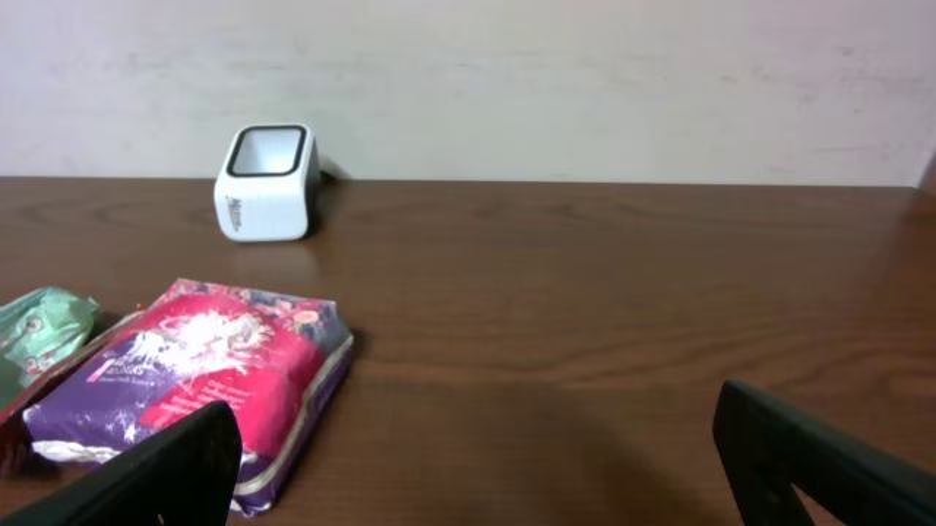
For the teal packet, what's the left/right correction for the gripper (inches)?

10.9 inches left

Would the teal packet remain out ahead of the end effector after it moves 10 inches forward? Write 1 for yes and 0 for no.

0

